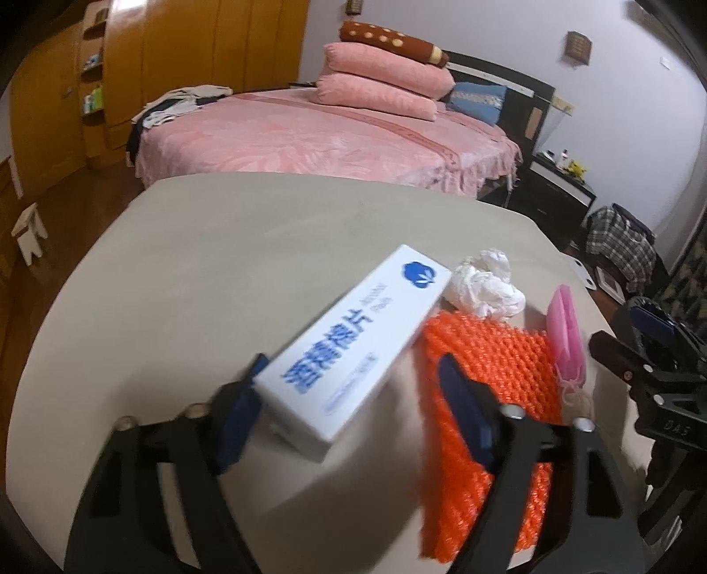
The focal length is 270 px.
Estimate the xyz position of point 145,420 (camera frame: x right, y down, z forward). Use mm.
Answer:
(-113, 70, 100)

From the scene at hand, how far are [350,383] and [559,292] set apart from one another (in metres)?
0.190

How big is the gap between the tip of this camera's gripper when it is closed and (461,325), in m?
0.074

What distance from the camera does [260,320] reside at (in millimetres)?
161

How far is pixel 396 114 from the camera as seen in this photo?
1.097 m

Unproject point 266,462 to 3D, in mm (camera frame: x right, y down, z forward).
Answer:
(-42, 81, 105)

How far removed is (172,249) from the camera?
19.3 cm

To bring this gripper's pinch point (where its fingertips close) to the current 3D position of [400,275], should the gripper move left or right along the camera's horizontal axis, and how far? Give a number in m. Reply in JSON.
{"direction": "right", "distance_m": 0.021}

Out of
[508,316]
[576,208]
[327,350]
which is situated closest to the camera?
[327,350]

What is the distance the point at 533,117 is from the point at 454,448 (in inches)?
86.03

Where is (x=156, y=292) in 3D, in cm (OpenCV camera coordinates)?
(-14.5, 0.1, 16.0)

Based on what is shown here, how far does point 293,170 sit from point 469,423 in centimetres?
46.8

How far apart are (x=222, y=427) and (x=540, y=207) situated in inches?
76.01

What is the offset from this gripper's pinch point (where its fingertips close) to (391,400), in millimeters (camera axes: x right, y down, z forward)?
(20, 25, 8)

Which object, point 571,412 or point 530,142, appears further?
point 530,142

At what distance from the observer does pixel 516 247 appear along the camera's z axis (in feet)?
0.926

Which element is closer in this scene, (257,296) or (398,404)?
(398,404)

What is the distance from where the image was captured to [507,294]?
16.5cm

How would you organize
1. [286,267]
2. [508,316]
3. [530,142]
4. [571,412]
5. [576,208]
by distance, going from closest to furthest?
[571,412] → [508,316] → [286,267] → [576,208] → [530,142]

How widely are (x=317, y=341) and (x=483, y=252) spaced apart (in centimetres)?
14.9

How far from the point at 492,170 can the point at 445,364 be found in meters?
1.355

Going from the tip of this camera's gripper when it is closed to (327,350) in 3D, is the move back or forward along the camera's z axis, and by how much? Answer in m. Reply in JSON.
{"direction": "back", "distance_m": 0.038}

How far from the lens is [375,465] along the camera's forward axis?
0.366 ft

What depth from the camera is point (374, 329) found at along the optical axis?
4.00 inches

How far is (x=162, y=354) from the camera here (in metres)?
0.130

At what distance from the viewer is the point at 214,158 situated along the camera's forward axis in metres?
0.458

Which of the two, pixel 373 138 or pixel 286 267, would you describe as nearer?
pixel 286 267
